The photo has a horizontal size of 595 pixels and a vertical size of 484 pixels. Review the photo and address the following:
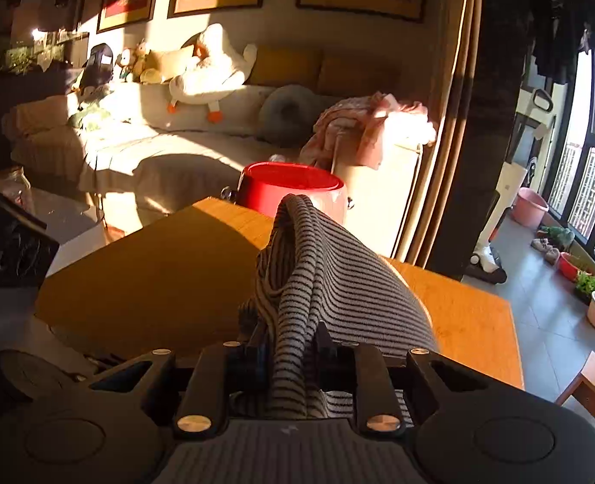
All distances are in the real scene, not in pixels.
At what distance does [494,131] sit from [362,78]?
692 mm

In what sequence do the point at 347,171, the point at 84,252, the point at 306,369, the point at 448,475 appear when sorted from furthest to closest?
the point at 347,171 → the point at 84,252 → the point at 306,369 → the point at 448,475

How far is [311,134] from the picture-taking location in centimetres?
136.3

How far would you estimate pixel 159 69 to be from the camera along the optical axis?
5.714ft

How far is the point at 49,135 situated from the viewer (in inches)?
56.06

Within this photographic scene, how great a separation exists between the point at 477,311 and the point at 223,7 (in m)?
2.06

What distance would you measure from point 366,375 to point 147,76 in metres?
2.24

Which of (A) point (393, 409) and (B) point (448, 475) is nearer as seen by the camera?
(B) point (448, 475)

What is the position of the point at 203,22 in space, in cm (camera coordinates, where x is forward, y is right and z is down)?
(164.0, -58.4, -140.8)

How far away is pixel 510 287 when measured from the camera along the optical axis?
1577mm

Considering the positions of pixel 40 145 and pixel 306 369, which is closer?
pixel 306 369

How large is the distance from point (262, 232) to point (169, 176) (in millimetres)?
771

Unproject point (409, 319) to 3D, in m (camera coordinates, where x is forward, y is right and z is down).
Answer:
(0.149, 0.056, 0.038)

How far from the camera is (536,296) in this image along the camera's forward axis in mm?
1523

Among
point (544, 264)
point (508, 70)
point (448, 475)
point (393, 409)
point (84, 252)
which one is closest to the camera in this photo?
point (448, 475)

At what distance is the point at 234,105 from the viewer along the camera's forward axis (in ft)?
5.02

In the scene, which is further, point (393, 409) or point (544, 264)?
point (544, 264)

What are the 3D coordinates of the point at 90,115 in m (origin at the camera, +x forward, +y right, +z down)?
(1.475, -1.189, -0.749)

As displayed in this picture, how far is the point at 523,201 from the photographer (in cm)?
272.7

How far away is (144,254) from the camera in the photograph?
379 millimetres

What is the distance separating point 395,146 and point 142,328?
29.14 inches

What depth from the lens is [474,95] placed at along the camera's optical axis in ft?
3.51
